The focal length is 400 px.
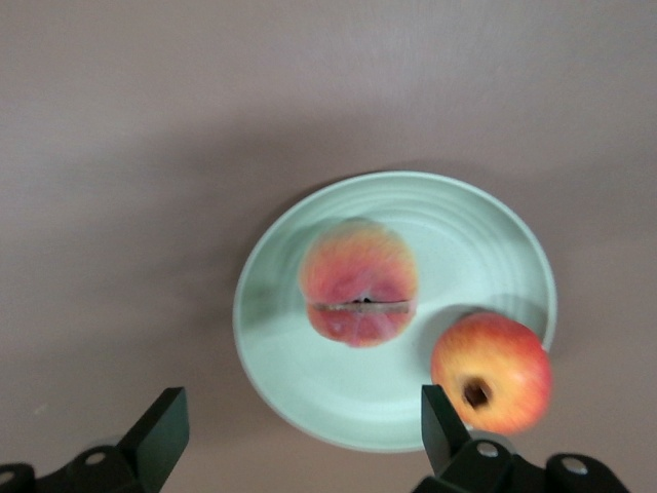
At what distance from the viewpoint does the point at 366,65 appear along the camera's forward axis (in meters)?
0.248

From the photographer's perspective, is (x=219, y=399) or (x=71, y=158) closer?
(x=71, y=158)

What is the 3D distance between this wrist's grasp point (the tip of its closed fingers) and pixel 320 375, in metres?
0.161

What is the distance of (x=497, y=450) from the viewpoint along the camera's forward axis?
0.336ft

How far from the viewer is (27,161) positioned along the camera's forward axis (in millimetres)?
276

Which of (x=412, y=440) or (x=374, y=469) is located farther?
(x=374, y=469)

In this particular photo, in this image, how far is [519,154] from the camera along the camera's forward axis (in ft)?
0.866

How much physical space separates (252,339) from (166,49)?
207mm

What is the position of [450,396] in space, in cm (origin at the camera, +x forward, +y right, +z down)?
(26.2, 7.9, 9.9)

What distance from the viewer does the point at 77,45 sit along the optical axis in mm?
250

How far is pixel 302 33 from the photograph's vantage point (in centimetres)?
24.3

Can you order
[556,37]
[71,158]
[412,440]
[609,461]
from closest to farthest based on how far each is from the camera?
1. [556,37]
2. [71,158]
3. [412,440]
4. [609,461]

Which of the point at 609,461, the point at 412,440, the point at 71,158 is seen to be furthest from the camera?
the point at 609,461

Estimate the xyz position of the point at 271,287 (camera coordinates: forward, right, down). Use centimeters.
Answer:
(29.3, -4.4, 2.9)

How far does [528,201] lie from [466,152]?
5.7 centimetres

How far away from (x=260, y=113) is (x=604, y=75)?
8.60 inches

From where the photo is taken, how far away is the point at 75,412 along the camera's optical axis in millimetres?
351

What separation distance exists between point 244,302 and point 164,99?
0.149 m

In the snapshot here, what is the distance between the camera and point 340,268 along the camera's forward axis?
24.2cm

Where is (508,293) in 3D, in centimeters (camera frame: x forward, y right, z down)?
(28.8, 12.9, 3.3)

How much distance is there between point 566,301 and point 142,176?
1.067ft

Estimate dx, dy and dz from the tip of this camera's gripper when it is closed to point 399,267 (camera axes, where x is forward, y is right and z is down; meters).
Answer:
(0.089, 0.054, -0.047)

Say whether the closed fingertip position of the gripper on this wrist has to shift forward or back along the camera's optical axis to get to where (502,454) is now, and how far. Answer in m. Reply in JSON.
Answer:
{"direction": "back", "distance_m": 0.062}

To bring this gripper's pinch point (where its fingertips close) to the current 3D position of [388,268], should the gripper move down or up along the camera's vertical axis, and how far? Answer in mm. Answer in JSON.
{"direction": "up", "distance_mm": 47}

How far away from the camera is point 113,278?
305 mm

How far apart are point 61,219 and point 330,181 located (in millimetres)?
200
